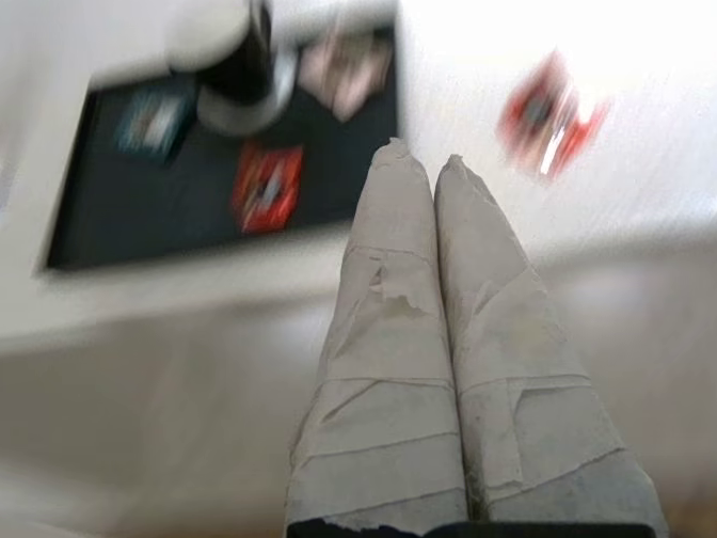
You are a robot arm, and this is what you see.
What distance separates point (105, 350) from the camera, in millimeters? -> about 626mm
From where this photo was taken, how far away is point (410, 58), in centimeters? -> about 66.9cm
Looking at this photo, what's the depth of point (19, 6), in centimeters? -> about 92.4cm
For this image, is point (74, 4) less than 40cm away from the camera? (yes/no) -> no
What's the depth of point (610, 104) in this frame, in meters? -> about 0.573m
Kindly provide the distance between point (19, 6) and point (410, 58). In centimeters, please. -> about 59.2cm
